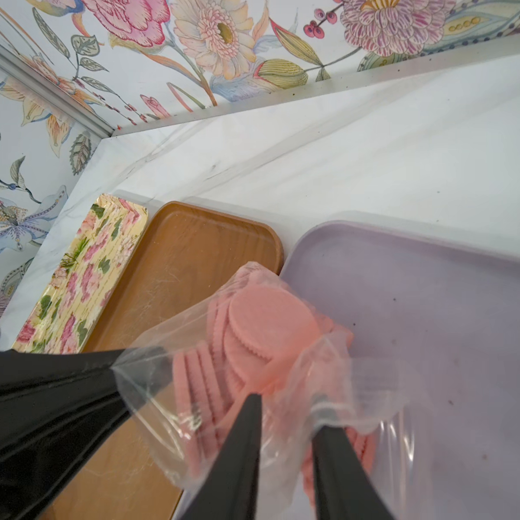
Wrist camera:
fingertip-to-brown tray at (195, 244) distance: 0.23m
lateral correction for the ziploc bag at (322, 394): right
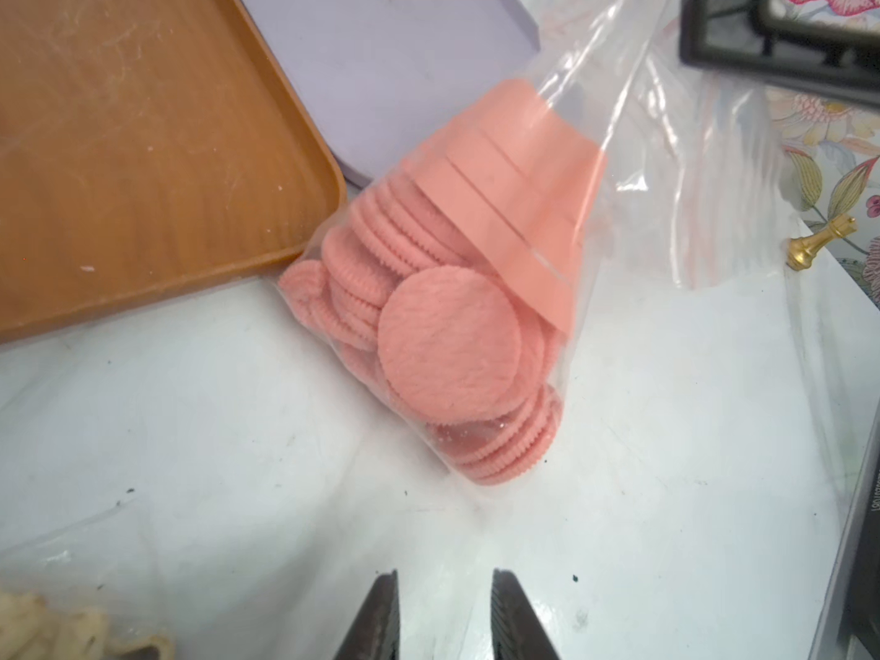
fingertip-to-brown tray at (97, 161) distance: 0.18m
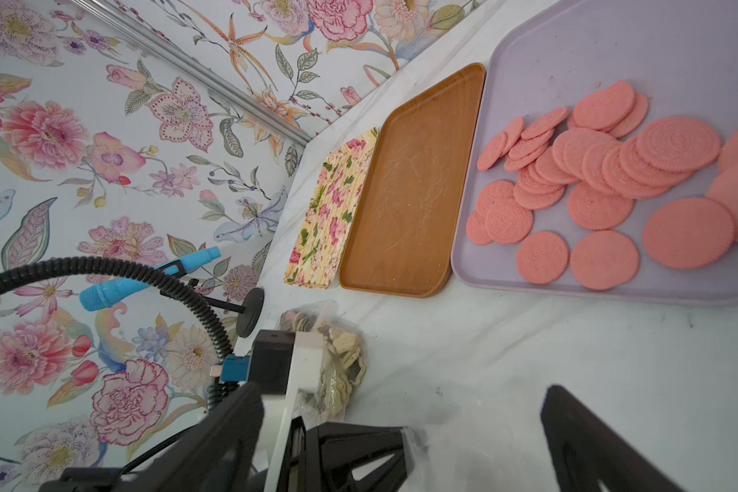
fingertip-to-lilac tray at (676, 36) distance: 0.32m
